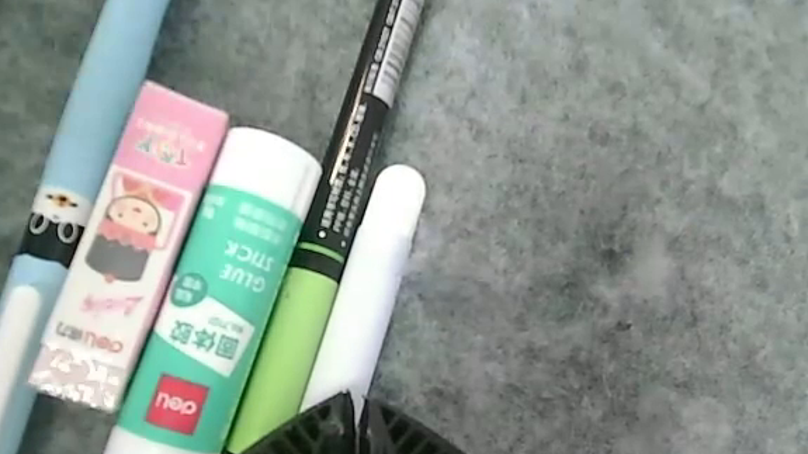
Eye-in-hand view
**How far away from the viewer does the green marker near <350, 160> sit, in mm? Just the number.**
135

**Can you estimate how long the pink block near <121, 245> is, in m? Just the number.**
0.060

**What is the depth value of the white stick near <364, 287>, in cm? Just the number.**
13.4

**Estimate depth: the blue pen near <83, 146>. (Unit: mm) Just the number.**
122

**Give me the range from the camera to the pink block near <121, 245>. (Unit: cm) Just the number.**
11.7

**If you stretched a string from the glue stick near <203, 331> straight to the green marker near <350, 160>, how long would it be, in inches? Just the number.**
1.9

